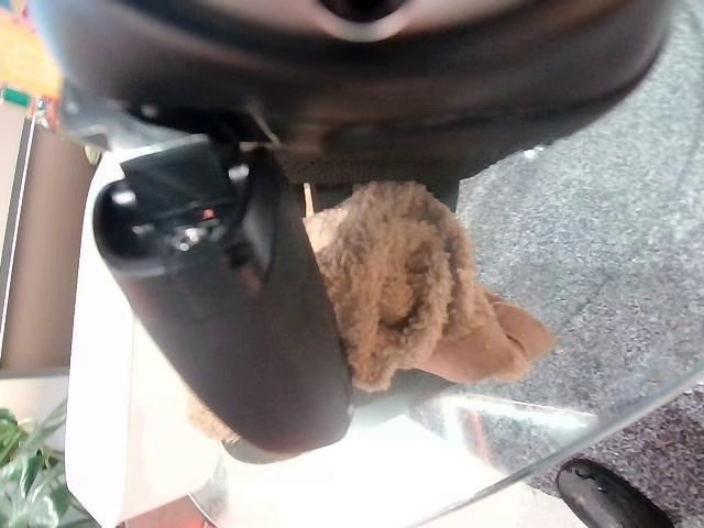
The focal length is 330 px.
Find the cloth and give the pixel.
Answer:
(409, 289)

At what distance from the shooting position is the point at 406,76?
0.169 ft

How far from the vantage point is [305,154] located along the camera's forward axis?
0.221 feet

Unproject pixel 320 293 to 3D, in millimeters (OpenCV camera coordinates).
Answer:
(-7, 4, 74)

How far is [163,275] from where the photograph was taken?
5.4 cm

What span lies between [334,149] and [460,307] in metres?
0.052

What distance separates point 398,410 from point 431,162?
0.367 feet

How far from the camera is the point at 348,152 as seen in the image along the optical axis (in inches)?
2.62

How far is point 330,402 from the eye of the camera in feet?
0.282

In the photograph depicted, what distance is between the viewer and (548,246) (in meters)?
0.506

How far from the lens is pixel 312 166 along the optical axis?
74mm

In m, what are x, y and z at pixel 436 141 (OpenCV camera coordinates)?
(0.016, -0.025, 0.062)

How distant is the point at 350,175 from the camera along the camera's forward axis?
79 millimetres

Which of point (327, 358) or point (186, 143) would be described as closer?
point (186, 143)

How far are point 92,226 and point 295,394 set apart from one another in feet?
0.177

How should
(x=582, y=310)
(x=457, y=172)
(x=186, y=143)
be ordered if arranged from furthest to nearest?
(x=582, y=310), (x=457, y=172), (x=186, y=143)

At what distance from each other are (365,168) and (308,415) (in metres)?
0.062

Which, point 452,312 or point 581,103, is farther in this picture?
point 452,312
